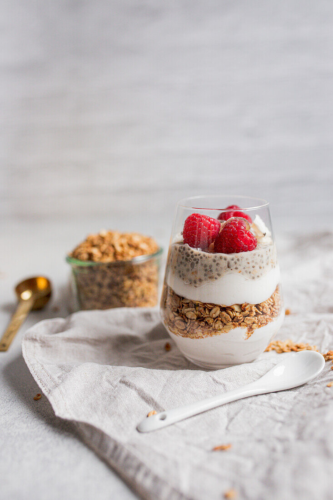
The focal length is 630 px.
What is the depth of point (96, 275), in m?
0.53
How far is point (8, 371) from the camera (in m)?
0.44
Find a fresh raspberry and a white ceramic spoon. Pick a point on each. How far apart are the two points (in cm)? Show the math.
Fresh raspberry: pixel (234, 238), depth ≈ 37.9 cm
White ceramic spoon: pixel (263, 385), depth ≈ 38.5 cm
Difference in the image plane ≈ 9.1 cm
Depth difference = 38.5 − 37.9 = 0.6 cm
Total distance = √(difference in the image plane² + depth difference²) = √(9.1² + 0.6²) = 9.1 cm
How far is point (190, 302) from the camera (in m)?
0.40
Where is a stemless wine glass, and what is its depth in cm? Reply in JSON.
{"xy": [222, 281], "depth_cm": 38.5}
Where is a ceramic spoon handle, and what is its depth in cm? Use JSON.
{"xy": [199, 407], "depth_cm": 36.3}
